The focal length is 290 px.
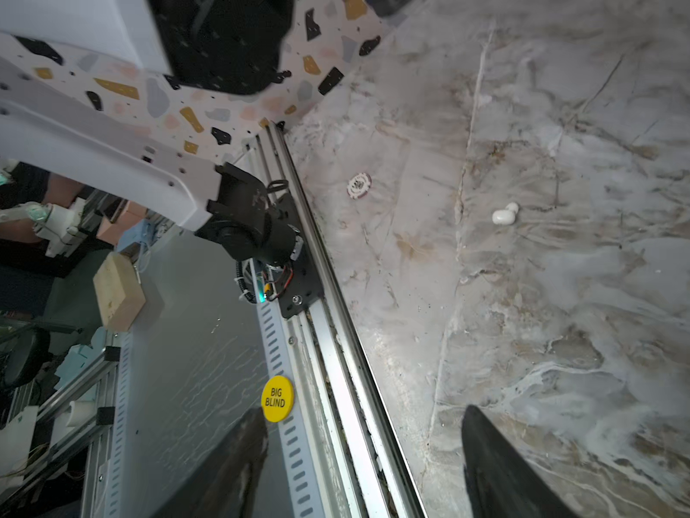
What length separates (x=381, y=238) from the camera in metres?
0.377

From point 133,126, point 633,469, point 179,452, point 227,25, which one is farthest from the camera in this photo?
point 133,126

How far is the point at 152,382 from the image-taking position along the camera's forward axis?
1.760 ft

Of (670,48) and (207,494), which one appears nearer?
(207,494)

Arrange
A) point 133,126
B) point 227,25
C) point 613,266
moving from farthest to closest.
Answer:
point 133,126 > point 613,266 > point 227,25

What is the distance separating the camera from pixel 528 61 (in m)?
0.343

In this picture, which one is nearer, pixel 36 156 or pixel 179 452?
pixel 36 156

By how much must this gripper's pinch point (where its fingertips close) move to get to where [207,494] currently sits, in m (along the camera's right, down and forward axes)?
(-0.034, -0.003, -0.031)

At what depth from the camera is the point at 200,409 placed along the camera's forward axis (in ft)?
1.473

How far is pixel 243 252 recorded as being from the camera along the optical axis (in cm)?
38.2

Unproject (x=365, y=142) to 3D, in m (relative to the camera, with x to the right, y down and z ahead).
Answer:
(0.033, -0.172, 0.453)

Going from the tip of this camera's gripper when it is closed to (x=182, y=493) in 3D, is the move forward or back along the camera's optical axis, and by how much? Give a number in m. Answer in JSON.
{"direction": "back", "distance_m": 0.030}

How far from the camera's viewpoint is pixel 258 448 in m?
0.091

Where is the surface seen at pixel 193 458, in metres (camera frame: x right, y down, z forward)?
(-0.210, 0.261, 0.422)

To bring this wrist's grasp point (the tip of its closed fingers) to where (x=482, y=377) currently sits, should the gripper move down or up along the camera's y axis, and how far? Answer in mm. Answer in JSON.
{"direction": "down", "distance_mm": 54}

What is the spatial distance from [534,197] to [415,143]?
0.567ft

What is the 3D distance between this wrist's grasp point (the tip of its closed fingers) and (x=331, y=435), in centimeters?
26.5

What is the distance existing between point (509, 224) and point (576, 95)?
0.513 feet

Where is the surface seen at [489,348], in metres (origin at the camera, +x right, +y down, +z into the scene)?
(0.138, 0.079, 0.268)

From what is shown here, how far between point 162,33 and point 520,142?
1.102 feet

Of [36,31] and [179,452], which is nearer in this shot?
[36,31]

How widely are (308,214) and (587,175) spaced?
14.19 inches

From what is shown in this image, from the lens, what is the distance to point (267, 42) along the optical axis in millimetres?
156

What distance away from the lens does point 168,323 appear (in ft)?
1.881

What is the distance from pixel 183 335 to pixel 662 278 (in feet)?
2.088

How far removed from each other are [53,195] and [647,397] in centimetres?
151.8

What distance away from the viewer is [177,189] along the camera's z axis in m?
0.293
